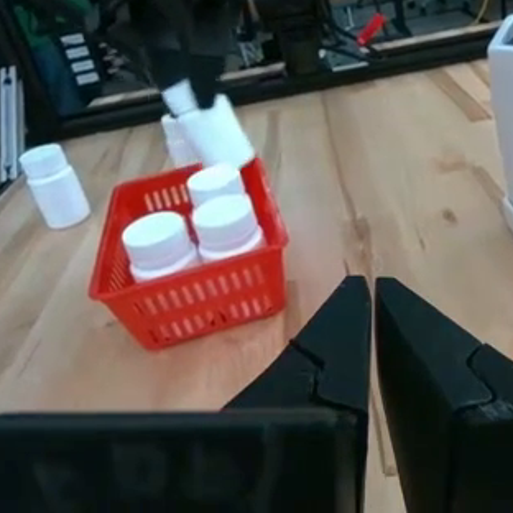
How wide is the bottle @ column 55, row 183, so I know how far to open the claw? 0.042 m
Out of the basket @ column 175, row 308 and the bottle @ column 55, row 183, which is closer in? the basket
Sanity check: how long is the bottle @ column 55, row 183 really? 0.076 m
